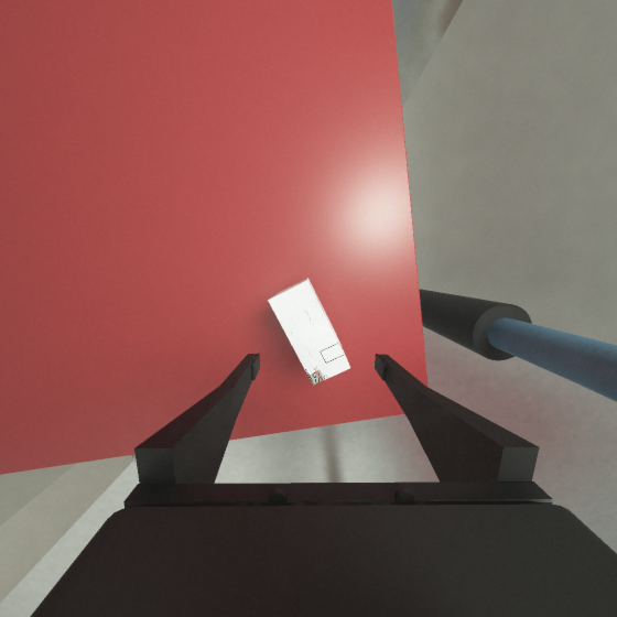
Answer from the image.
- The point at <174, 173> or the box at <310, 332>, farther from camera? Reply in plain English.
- I think the point at <174, 173>.
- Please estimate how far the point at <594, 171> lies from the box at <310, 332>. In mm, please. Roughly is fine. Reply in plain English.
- About 554 mm, straight-line.
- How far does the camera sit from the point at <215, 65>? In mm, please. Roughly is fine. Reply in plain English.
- Depth: 301 mm.
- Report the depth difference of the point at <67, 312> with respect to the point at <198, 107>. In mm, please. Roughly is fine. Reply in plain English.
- Estimated 51 mm.
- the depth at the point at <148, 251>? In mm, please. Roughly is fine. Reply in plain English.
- Its depth is about 343 mm.
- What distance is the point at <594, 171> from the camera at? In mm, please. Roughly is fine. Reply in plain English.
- I'd estimate 373 mm.
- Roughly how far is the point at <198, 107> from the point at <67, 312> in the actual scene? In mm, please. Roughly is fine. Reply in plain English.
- My estimate is 376 mm.
